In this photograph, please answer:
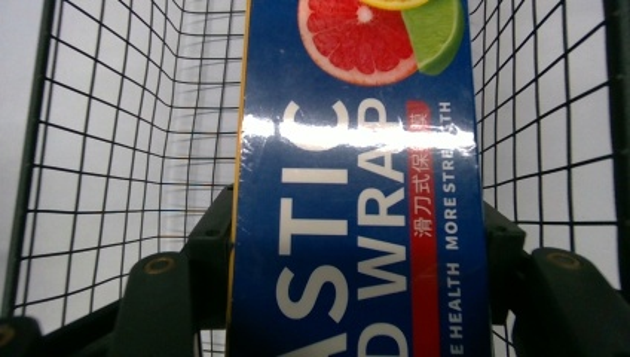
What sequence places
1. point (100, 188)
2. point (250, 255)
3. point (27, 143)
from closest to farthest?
1. point (250, 255)
2. point (27, 143)
3. point (100, 188)

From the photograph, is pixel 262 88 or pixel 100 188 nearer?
pixel 262 88

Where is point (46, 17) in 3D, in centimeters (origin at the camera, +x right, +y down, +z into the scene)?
(-7.9, -4.8, 9.5)

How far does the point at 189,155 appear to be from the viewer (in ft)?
0.541

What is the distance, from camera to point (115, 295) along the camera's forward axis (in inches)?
6.51

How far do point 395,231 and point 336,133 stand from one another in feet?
0.080

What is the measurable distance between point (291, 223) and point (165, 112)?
0.441 ft

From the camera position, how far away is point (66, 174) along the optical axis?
0.178m

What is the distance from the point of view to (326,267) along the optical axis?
6.7cm

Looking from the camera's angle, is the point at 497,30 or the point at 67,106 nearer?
the point at 497,30

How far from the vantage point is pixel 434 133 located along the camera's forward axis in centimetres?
7.0

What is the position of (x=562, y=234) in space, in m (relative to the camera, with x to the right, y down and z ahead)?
(0.101, 0.023, 0.130)

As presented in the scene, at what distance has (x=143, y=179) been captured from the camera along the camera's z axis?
169mm

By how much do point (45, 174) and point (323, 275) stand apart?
0.633 feet

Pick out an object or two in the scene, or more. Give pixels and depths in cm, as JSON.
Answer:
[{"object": "box", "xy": [357, 149], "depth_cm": 7.0}]

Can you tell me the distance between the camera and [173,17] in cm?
17.6

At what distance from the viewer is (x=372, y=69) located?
72 mm
